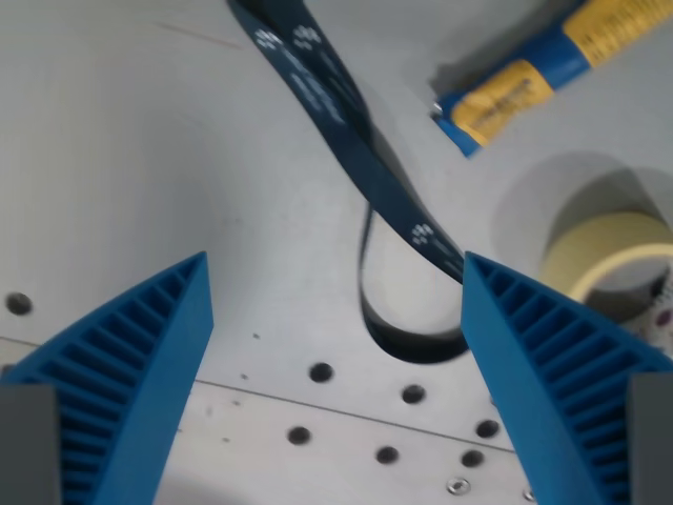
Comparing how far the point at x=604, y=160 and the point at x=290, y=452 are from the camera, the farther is the point at x=290, y=452.
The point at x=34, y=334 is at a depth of 17.9 inches.
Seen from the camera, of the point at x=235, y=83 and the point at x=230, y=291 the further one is the point at x=230, y=291.
